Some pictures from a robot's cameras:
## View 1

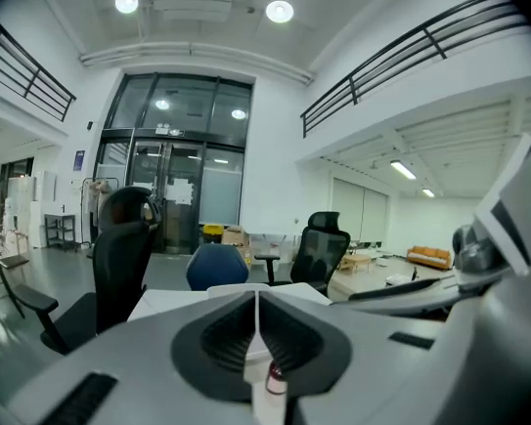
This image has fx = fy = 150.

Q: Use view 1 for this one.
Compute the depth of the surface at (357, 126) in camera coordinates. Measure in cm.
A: roughly 183 centimeters
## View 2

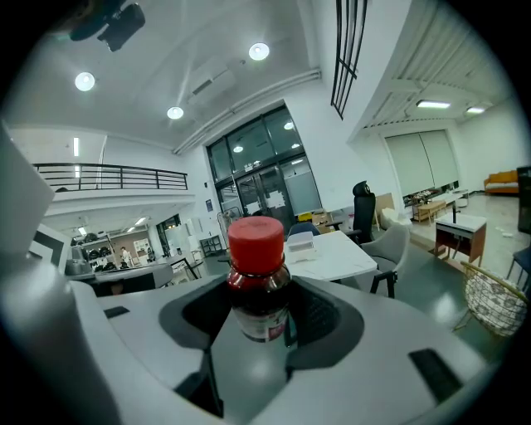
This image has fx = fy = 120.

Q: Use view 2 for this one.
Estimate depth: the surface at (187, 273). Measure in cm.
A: roughly 217 centimeters
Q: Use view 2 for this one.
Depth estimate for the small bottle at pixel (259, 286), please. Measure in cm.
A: roughly 11 centimeters
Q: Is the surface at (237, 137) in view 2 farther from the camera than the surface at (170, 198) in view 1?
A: yes
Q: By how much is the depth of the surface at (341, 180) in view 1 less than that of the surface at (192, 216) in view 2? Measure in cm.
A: 83 centimeters
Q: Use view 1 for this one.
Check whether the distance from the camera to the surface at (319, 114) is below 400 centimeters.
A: yes
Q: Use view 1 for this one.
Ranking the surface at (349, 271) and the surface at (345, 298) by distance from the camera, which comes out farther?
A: the surface at (349, 271)
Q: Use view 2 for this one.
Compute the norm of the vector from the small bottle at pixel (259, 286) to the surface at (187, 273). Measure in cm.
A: roughly 279 centimeters
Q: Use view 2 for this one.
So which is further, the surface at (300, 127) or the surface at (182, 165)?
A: the surface at (182, 165)
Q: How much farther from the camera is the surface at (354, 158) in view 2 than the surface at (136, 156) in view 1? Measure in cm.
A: 37 centimeters
